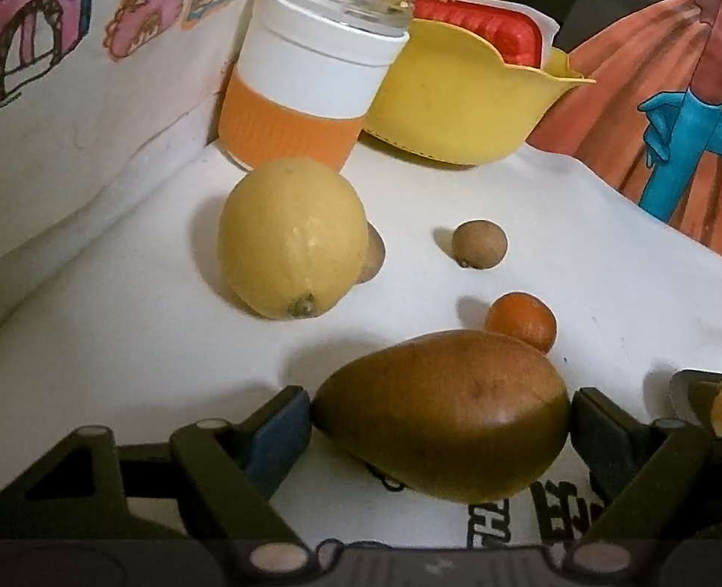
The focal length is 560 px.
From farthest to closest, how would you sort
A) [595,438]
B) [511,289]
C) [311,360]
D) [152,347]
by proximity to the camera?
1. [511,289]
2. [311,360]
3. [152,347]
4. [595,438]

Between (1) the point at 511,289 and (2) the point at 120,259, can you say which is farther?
(1) the point at 511,289

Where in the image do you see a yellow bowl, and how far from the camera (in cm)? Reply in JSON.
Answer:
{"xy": [458, 114], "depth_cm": 33.3}

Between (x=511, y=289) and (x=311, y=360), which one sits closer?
(x=311, y=360)

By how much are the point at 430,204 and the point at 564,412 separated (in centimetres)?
21.1

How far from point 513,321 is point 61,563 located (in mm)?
202

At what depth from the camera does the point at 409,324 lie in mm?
235

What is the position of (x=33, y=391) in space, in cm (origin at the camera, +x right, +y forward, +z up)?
(-9.8, 14.1, -2.9)

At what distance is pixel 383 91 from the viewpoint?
33.1cm

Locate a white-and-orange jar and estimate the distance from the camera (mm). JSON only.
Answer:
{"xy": [310, 76], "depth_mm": 249}

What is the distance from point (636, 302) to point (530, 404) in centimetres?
24.2

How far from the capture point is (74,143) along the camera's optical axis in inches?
5.57

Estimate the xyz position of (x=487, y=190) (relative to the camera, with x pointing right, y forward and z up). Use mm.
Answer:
(91, 385, 74)

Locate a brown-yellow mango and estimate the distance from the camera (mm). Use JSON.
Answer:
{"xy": [443, 418], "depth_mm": 134}

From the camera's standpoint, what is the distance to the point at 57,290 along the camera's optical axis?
17.3 centimetres

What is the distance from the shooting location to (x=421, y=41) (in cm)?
29.6

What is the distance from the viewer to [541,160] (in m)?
0.50

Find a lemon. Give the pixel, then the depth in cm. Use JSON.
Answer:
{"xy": [291, 236], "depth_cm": 17.9}

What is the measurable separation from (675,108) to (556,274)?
559 millimetres

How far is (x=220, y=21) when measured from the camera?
224mm

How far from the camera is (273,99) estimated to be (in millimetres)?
257
